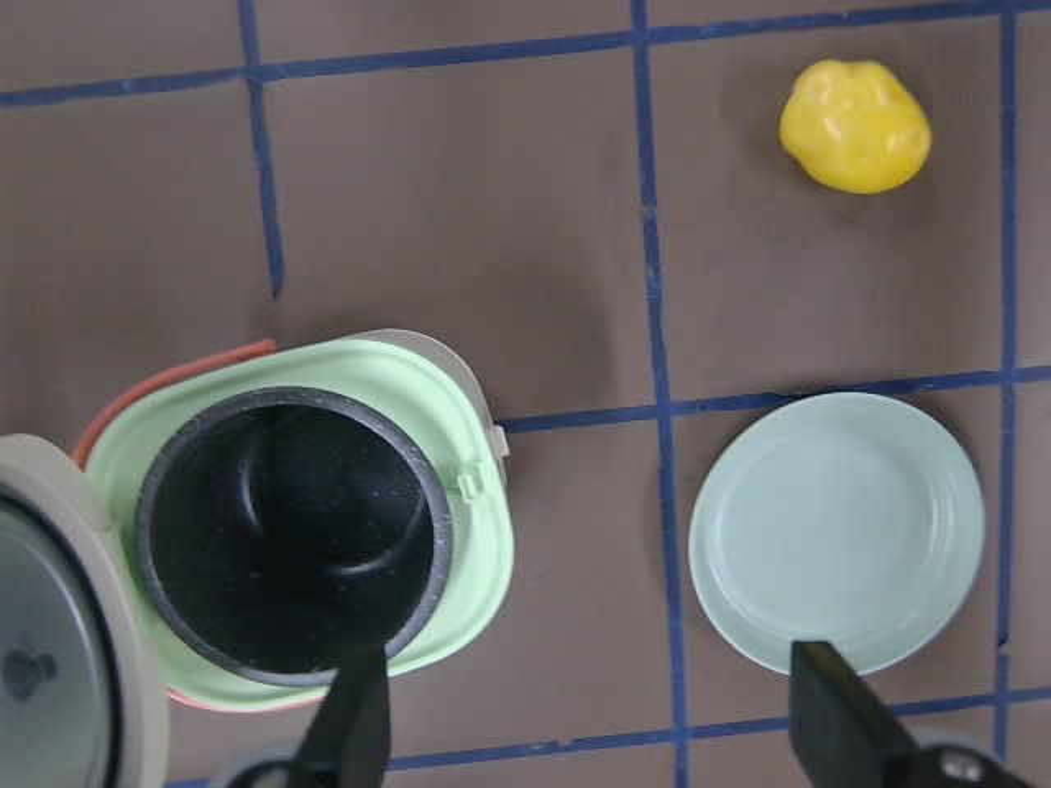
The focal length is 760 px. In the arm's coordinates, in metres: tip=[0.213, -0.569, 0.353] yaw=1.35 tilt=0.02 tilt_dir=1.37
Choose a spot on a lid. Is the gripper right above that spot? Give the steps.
Lid: pixel (82, 688)
Where the gripper would land: (535, 431)
Gap right in the image ≈ -0.190 m
Gap up in the image ≈ -0.068 m
Image right, in the arm's axes = (cos(yaw), sin(yaw)) = (cos(1.35), sin(1.35)) = (0.219, 0.976)
Image up, in the arm's axes = (-sin(yaw), cos(yaw)) = (-0.976, 0.219)
Move = gap right × image right + gap up × image up = -0.190 × (0.219, 0.976) + (-0.068) × (-0.976, 0.219) = (0.025, -0.200) m
Target = tip + move = (0.213, -0.569) + (0.025, -0.200) = (0.238, -0.769) m
Length of the move = √(0.025² + (-0.200)²) = 0.202 m
Lined up (within 0.02 m)? 0.202 ≥ 0.02, so no
